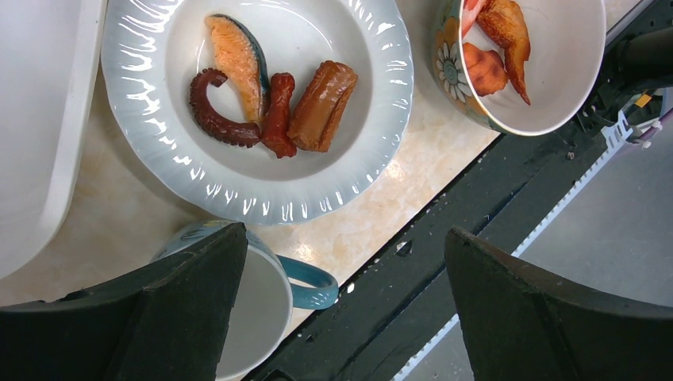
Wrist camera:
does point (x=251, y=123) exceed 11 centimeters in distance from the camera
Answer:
yes
